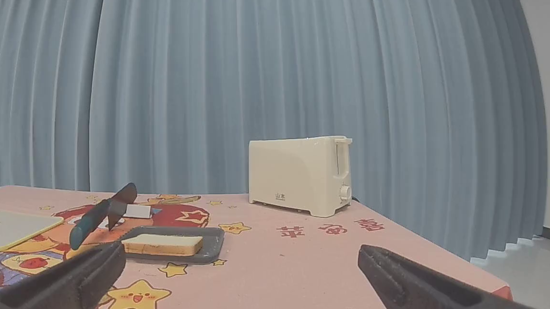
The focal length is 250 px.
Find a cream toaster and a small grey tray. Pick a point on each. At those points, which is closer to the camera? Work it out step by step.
Cream toaster: at (293, 172), depth ~ 51.0 cm
Small grey tray: at (213, 236), depth ~ 35.6 cm
Comparison: 35.6 < 51.0
Answer: small grey tray
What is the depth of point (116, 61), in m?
1.24
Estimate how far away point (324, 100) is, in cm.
120.6
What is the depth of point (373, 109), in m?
1.20
